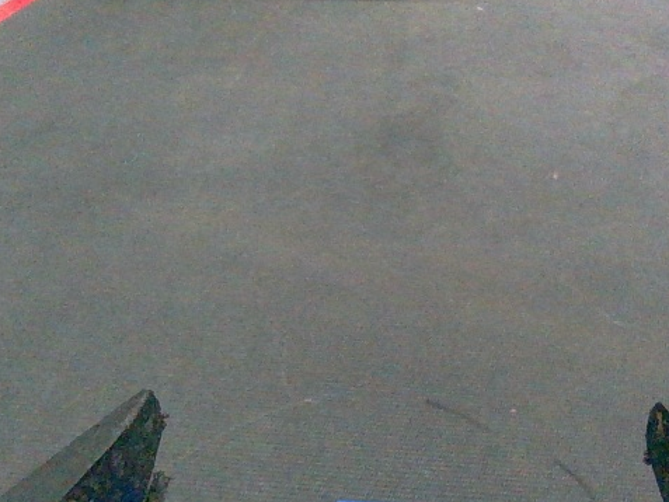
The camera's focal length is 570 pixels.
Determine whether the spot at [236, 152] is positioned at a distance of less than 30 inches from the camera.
yes
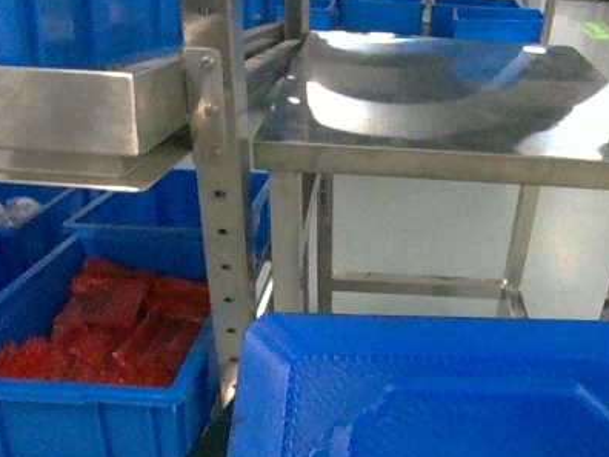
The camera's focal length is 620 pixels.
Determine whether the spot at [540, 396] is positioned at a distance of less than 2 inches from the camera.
no
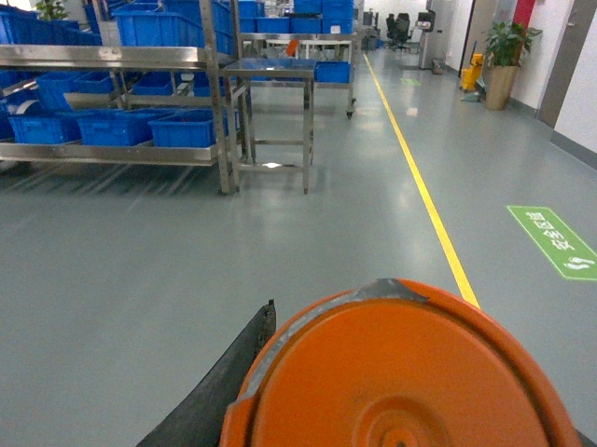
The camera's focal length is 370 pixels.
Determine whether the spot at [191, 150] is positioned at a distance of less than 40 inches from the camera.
no
